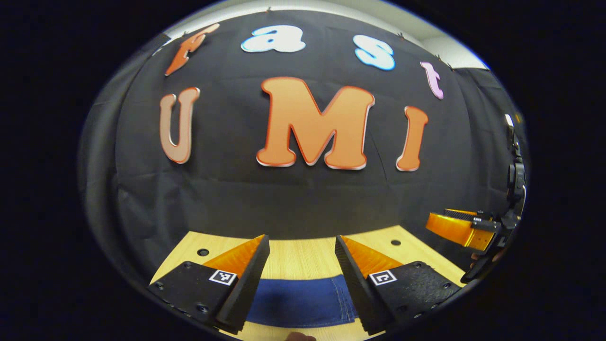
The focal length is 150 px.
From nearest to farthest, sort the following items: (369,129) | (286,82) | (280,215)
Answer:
(286,82) → (369,129) → (280,215)

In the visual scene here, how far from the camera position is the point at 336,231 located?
0.637m

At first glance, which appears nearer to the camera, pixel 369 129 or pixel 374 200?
pixel 369 129

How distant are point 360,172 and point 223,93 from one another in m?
0.575

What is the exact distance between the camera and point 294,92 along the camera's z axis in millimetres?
406

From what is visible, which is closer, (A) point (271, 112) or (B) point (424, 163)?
(A) point (271, 112)

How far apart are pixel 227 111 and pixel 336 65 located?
41.3cm

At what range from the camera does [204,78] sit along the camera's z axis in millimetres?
355

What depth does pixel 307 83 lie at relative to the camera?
1.325ft

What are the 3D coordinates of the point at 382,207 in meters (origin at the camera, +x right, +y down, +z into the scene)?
(0.363, 0.177, 0.602)

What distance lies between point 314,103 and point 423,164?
1.758 feet

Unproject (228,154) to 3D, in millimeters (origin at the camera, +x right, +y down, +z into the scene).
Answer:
(-246, -70, 456)

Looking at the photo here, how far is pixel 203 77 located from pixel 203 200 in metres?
0.546

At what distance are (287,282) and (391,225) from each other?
0.595 metres

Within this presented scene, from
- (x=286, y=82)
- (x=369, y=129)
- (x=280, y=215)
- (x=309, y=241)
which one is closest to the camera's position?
(x=286, y=82)

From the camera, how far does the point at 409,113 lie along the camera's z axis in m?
0.436

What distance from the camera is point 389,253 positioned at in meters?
0.458

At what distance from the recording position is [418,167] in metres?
0.514

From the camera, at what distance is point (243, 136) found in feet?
1.449

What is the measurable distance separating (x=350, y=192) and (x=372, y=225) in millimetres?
281

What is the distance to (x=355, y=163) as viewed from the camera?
19.60 inches

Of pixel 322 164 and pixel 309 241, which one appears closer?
pixel 322 164

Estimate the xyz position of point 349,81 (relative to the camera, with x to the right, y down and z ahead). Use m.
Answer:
(0.159, -0.357, 0.411)
